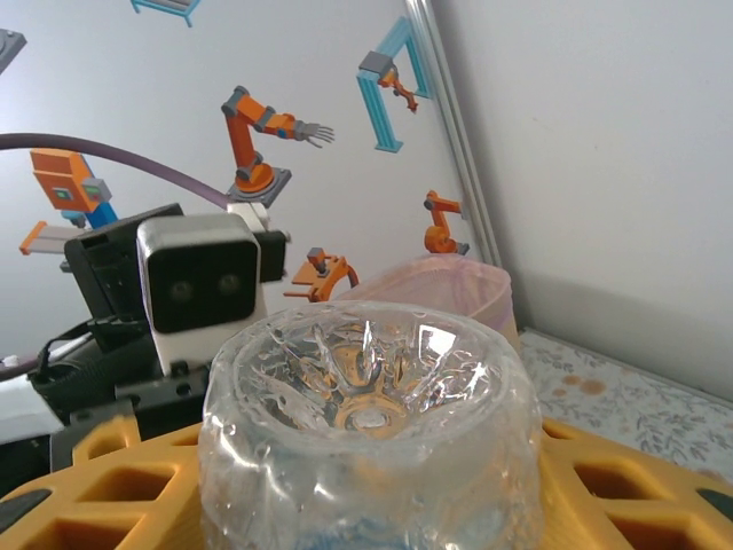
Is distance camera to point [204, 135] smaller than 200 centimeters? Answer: yes
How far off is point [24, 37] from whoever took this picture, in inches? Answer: Somewhere near 24 inches.
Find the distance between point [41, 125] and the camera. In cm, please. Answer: I'd estimate 63 centimeters.
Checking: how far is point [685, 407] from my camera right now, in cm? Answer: Roughly 67 centimeters.
